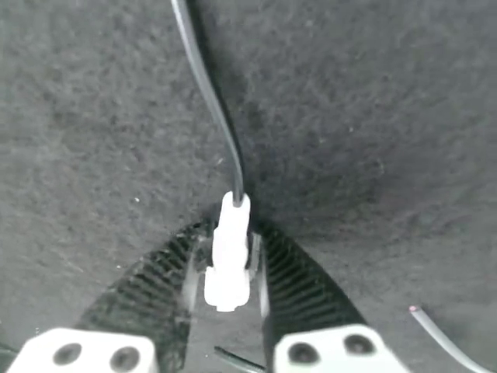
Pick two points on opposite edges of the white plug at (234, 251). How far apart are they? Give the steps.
Actual span ≈ 1.1 cm
Edge pixels: (212, 251), (248, 251)
Apparent span = 248 - 212 = 36 px
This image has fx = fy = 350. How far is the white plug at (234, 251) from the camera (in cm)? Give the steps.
Depth = focal length * actual span / apparent span = 350 * 1.1 / 36 = 10.7 cm
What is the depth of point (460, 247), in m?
0.107
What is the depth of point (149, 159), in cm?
9.7
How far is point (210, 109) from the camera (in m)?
0.081
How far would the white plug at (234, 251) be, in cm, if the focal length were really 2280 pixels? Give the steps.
Depth = focal length * actual span / apparent span = 2280 * 1.1 / 36 = 69.7 cm
